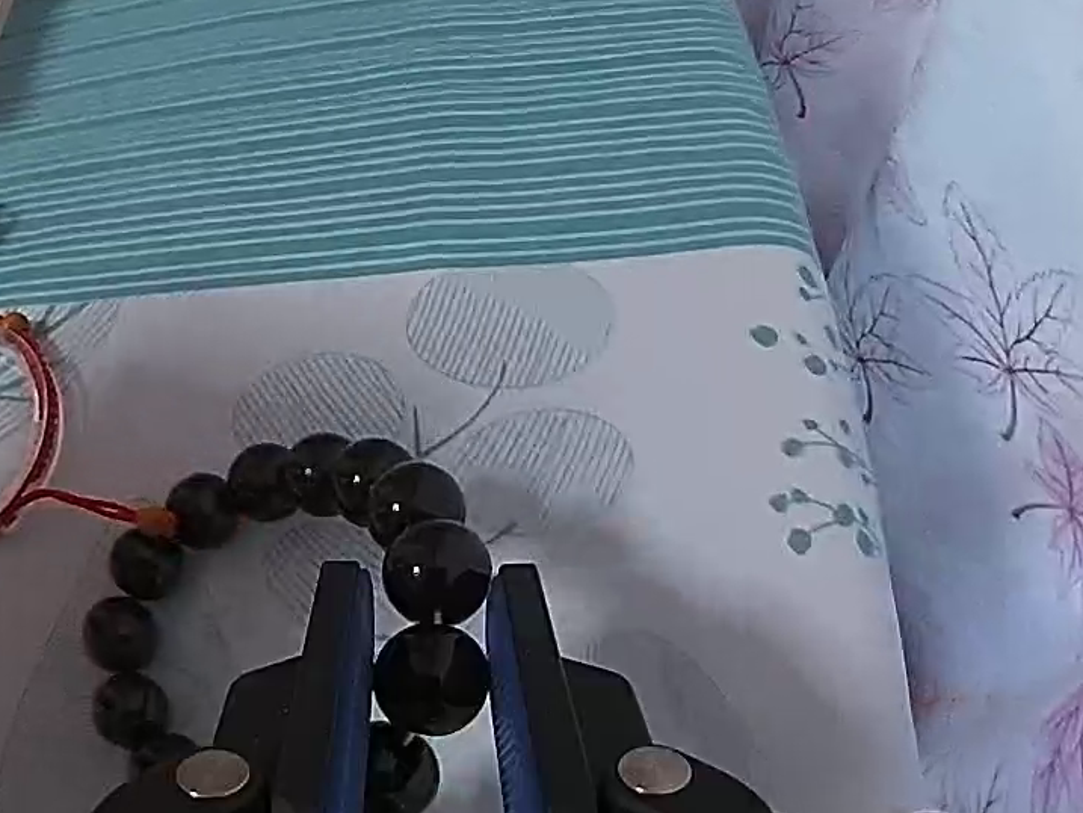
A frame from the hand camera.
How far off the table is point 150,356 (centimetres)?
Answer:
0.0 centimetres
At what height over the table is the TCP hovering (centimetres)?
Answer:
5.1 centimetres
